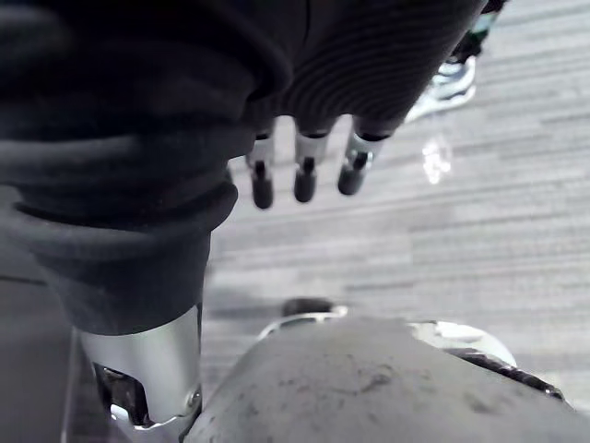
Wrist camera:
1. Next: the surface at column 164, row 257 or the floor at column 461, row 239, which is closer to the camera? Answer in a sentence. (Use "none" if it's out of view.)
In the depth comparison of the surface at column 164, row 257 and the floor at column 461, row 239, the closer one is the surface at column 164, row 257.
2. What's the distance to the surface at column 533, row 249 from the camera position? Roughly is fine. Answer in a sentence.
From where the picture was taken, the surface at column 533, row 249 is about 0.50 m away.
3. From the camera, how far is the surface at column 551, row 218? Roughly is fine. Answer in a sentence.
In camera coordinates, the surface at column 551, row 218 has a depth of 0.51 m.
